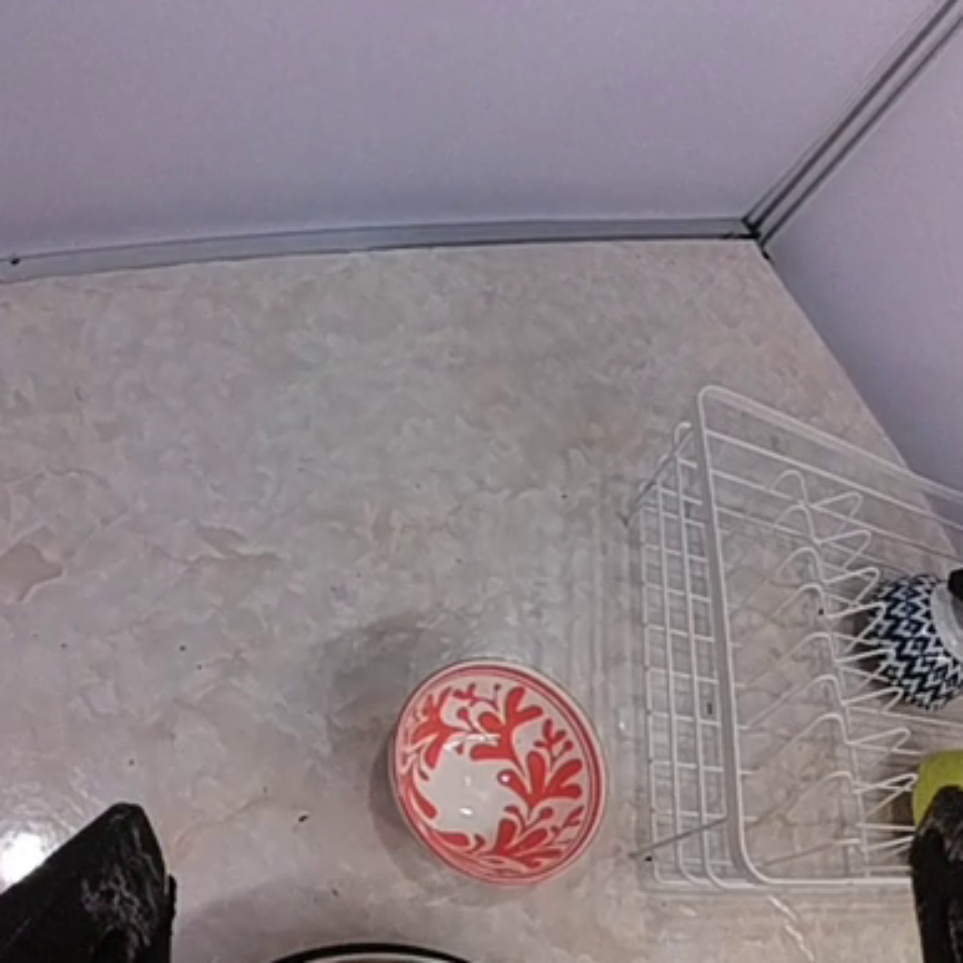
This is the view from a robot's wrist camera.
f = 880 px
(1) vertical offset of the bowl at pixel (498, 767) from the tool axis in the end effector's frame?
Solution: It's 27.4 centimetres down in the gripper's frame.
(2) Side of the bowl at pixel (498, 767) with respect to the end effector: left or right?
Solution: Confirmed: left.
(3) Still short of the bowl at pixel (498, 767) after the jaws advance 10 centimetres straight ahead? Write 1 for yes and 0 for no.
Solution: 1
